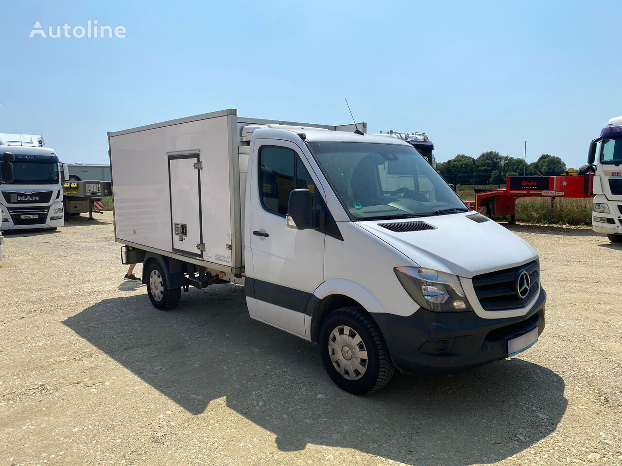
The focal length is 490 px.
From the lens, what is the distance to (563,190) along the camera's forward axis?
1641 centimetres

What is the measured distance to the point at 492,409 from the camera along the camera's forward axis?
13.5 ft

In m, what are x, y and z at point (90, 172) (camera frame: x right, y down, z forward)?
(-22.53, -6.23, 50.31)

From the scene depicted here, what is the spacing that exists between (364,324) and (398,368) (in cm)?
44

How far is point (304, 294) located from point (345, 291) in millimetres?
585

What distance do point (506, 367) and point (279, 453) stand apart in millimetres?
2617

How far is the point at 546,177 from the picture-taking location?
54.3 feet

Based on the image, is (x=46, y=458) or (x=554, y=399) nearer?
(x=46, y=458)

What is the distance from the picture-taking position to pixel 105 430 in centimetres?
396

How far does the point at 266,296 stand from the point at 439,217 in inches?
76.8

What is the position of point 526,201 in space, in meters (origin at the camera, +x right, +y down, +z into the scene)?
(8.48, -1.25, 19.38)

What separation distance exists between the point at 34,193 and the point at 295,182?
55.3 ft

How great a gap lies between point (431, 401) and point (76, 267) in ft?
31.6

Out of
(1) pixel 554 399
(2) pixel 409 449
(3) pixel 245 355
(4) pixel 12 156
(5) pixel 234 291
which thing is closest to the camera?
(2) pixel 409 449

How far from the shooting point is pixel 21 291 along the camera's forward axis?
893 cm

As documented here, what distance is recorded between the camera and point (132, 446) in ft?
12.2

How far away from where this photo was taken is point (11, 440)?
152 inches

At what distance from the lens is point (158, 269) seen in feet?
24.3

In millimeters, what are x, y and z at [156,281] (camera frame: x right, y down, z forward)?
(-2385, 753, 7586)

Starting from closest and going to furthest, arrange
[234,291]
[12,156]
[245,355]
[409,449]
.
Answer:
[409,449], [245,355], [234,291], [12,156]

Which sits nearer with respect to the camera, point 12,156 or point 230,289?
point 230,289

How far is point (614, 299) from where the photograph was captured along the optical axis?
7.43 meters

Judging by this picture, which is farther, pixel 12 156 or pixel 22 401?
pixel 12 156
